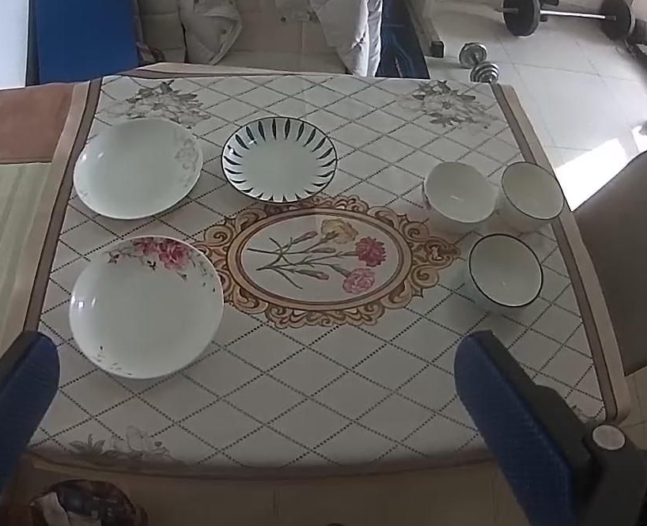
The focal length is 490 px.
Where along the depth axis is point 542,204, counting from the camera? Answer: I'd say 737 millimeters.
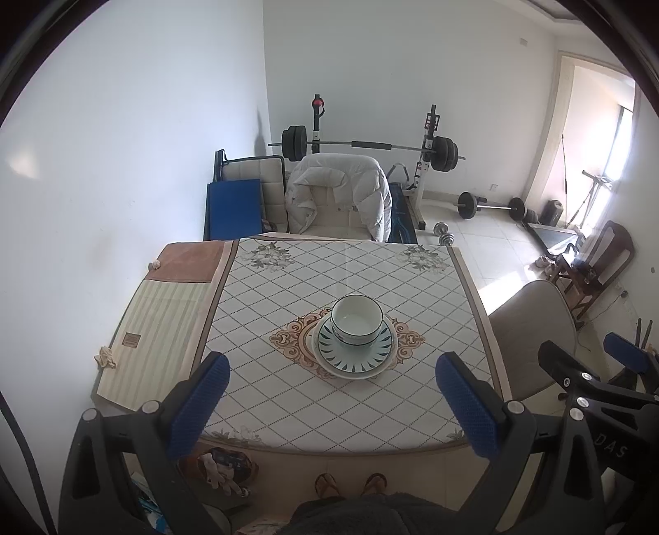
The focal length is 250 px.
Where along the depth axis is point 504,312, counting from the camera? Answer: I'd say 779 millimeters.
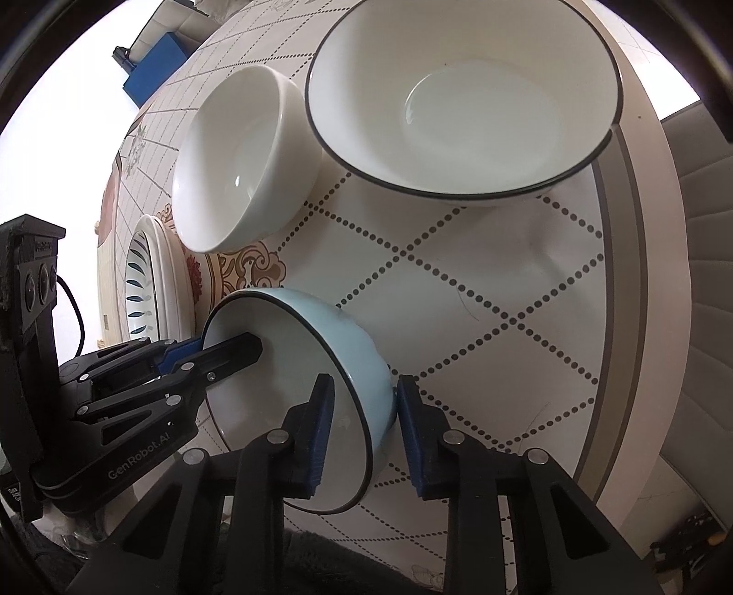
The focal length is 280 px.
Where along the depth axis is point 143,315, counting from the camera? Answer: I'd say 281 millimeters.
